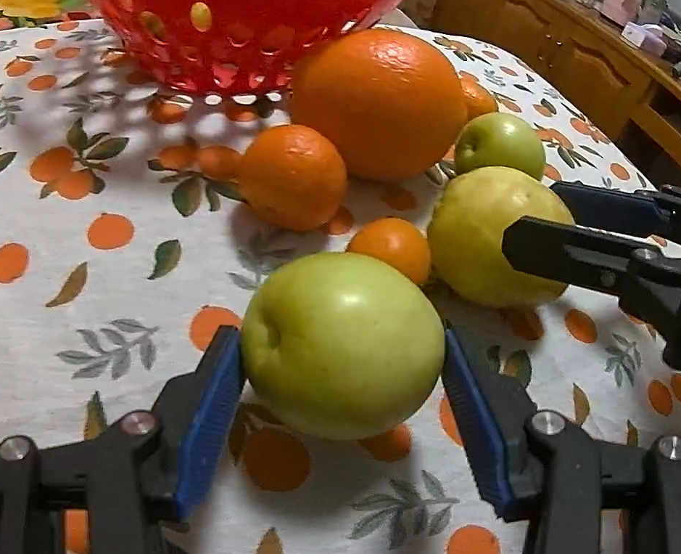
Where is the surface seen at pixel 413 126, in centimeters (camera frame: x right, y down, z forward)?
(3.2, -6.6, 18.7)

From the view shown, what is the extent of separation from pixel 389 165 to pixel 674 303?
0.139 metres

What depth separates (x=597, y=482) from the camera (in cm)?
6.0

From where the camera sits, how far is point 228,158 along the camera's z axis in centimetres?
21.6

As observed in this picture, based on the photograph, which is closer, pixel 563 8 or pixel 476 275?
pixel 476 275

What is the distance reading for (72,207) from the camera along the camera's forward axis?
0.564 feet

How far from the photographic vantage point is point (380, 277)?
0.352ft

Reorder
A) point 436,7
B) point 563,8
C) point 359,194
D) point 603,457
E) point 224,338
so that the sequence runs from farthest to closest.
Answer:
point 436,7, point 563,8, point 359,194, point 224,338, point 603,457

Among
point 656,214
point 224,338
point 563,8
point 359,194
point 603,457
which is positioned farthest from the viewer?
point 563,8

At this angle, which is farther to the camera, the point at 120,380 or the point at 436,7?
the point at 436,7

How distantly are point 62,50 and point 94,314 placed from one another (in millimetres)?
233

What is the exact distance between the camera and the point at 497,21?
1.446 metres

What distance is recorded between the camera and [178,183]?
0.196 m

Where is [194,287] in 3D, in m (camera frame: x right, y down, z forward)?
(-0.056, 0.005, 0.165)

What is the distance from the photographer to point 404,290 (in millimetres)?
108

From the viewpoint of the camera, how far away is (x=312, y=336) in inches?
3.79

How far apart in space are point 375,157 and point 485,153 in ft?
0.200

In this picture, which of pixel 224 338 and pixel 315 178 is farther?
pixel 315 178

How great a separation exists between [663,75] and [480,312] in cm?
127.3

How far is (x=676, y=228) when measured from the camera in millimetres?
159

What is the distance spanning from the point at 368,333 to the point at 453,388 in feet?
0.095

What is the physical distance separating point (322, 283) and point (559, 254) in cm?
7.8

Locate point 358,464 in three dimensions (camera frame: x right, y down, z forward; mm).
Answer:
(6, 62, 138)
